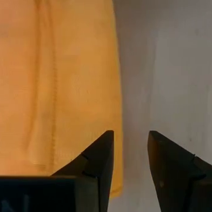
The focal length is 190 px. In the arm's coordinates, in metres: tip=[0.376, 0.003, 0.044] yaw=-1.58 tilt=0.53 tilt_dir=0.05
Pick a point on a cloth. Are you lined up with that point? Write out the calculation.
Cloth: at (80, 112)
Where the gripper would land: (128, 141)
Gap right in the image ≈ -0.040 m
Gap up in the image ≈ 0.024 m
Image right, in the arm's axes = (cos(yaw), sin(yaw)) = (cos(-1.58), sin(-1.58)) = (-0.009, -1.000)
Image up, in the arm's axes = (-sin(yaw), cos(yaw)) = (1.000, -0.009)
Move = gap right × image right + gap up × image up = -0.040 × (-0.009, -1.000) + 0.024 × (1.000, -0.009) = (0.024, 0.040) m
New position = tip + move = (0.376, 0.003) + (0.024, 0.040) = (0.400, 0.043) m
Distance to move = √(0.024² + 0.040²) = 0.047 m
Lined up (within 0.02 m)? 0.047 ≥ 0.02, so no
